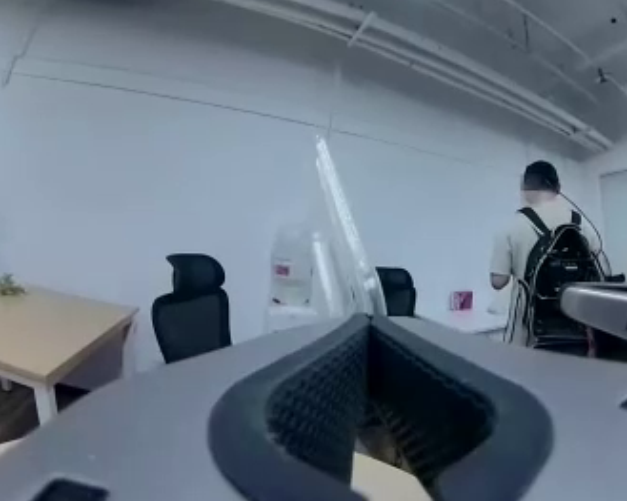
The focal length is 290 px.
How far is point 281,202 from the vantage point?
1940mm

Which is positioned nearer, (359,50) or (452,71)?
(452,71)

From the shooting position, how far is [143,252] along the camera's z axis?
175.2 centimetres

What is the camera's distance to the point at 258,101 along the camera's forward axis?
6.193 feet

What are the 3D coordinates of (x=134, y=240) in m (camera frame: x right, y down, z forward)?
(-1.123, -0.018, 1.736)

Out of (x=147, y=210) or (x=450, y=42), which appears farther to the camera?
(x=450, y=42)

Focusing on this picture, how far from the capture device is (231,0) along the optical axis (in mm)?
1422

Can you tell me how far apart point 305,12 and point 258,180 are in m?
1.196

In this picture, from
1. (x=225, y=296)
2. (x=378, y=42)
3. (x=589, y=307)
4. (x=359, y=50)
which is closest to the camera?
(x=589, y=307)

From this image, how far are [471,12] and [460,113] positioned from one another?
3.569 feet

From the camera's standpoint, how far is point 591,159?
2748 mm

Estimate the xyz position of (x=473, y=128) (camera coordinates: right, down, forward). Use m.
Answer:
(1.554, -1.145, 2.344)

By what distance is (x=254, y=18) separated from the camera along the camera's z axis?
6.081 ft

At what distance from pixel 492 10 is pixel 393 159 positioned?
192.7cm

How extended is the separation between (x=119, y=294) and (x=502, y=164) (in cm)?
338.4

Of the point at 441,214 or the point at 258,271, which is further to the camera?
the point at 441,214

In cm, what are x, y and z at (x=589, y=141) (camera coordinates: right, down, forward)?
(334.5, -114.7, 236.5)

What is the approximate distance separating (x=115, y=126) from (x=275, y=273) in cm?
145.0

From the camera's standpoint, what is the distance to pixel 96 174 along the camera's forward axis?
1663 millimetres

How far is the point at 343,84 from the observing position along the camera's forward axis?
203.1 centimetres

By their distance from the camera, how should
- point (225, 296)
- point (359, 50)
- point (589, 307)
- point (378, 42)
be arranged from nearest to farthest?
1. point (589, 307)
2. point (225, 296)
3. point (378, 42)
4. point (359, 50)

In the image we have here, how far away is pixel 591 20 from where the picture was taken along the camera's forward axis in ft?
4.894

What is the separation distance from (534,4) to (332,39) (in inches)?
84.21
